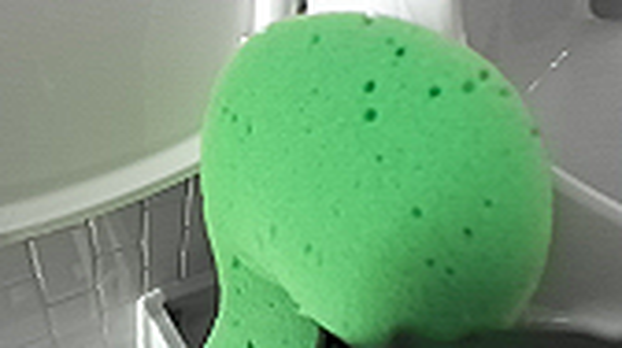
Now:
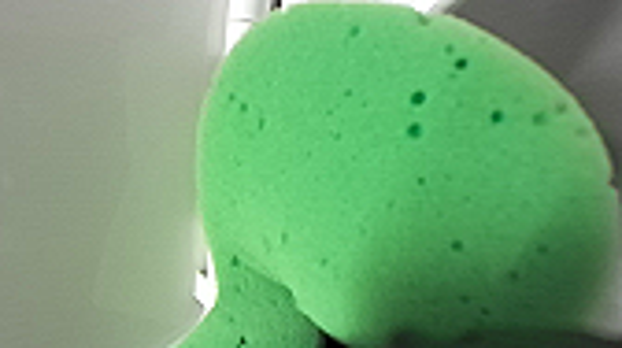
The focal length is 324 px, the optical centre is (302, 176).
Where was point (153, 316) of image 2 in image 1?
[183, 105]
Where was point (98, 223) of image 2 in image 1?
out of view
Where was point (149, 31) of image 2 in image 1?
out of view
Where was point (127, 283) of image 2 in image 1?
[152, 53]
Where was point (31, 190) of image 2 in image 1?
out of view
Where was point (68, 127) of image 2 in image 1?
out of view
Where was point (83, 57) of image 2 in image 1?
out of view
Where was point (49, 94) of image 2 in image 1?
out of view
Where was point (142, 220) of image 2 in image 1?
out of view
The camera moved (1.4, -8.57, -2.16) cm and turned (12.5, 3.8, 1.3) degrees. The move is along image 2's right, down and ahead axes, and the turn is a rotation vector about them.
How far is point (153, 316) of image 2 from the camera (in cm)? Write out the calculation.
Same point in image 1: (183, 105)
Lens distortion: small
Corrected for the turn = (183, 105) rotated by (-12.5, -3.8, -1.3) degrees = (160, 179)
Parallax in y = 179 - 316 = -137 px
Pixels from centre = 179 - 176 = 3 px
Depth = (focal length * move down - pixels from centre * move ahead) / parallax = (324 * (-8.57) - 3 * (-2.16)) / (-137) = (-2776.68 - (-6.48)) / (-137) = -2770.2 / (-137) = 20.2 cm
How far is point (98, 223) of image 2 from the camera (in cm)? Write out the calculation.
Same point in image 1: out of view, so can't triangulate
Depth ≈ 16.9 cm
